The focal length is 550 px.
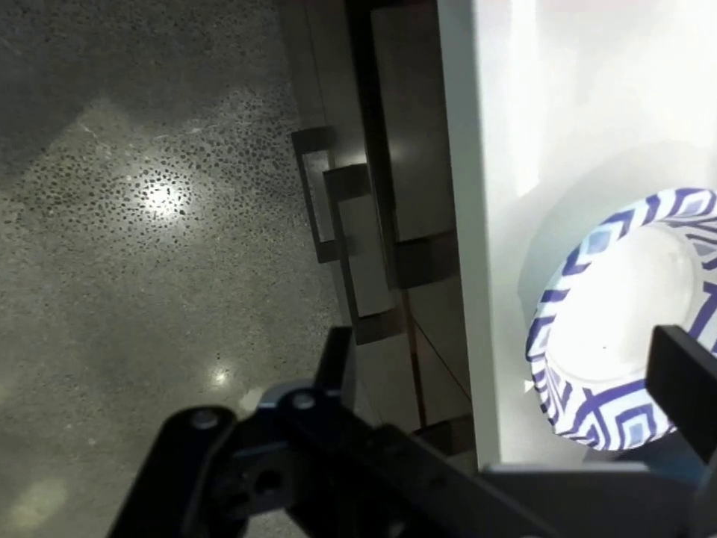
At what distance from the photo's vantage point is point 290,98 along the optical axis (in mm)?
1051

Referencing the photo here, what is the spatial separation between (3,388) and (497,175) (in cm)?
120.9

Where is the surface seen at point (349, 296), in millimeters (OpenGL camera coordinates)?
(-10, -33, -665)

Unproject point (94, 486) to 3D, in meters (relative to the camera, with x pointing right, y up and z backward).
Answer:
(-0.593, -0.493, -1.288)

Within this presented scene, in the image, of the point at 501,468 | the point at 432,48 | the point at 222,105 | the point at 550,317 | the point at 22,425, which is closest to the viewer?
the point at 501,468

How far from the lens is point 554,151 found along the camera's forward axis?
0.261m

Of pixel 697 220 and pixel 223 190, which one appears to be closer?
pixel 697 220

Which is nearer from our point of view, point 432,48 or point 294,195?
point 432,48

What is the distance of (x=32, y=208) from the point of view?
1.034 m

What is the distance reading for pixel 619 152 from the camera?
0.270 meters

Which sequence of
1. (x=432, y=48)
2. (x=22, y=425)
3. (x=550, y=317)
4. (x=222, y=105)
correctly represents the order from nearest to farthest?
(x=550, y=317) → (x=432, y=48) → (x=222, y=105) → (x=22, y=425)

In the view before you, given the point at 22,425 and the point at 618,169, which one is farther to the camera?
the point at 22,425

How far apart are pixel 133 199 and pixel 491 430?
0.920 m

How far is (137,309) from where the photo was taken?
115.2cm

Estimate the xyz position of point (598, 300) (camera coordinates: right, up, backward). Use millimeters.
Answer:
(137, -18, -302)

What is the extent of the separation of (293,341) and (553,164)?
1059 mm

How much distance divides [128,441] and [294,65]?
0.901 metres

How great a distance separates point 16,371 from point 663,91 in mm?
1239

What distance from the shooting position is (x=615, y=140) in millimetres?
267

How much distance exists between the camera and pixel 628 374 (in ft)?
1.051

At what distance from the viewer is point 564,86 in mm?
249

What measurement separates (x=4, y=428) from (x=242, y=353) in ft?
1.599

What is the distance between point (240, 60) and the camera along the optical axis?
1.008 metres
